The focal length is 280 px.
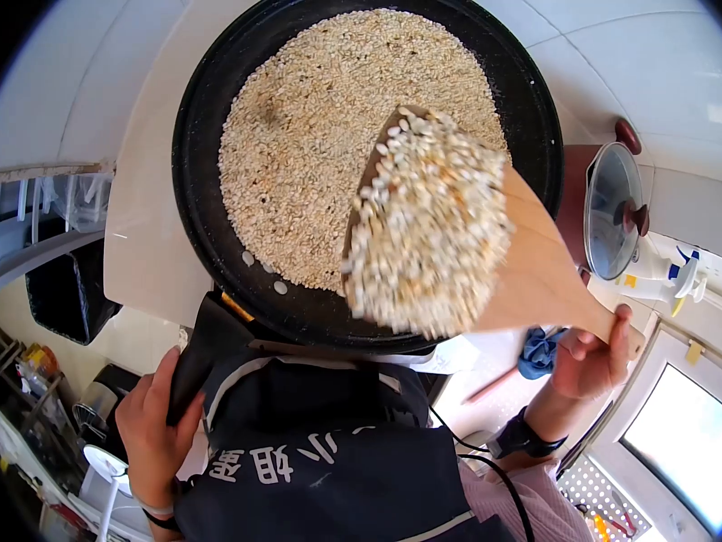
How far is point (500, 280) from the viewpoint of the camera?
121mm

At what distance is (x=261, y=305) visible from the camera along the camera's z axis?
201mm

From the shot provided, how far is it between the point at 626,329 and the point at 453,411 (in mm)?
455

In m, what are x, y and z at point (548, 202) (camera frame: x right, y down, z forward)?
(0.181, -0.068, 0.220)

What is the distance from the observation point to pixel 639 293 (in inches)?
14.20

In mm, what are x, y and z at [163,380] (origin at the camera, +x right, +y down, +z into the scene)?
(-160, 85, 168)

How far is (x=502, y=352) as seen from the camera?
0.51m

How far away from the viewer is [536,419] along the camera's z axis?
0.754ft

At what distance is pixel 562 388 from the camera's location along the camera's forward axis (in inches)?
7.66

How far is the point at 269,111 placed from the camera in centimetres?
19.2

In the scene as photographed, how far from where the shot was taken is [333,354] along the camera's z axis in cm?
32.8

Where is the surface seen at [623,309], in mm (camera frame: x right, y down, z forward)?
(211, 30, 147)

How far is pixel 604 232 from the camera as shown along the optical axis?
0.35m
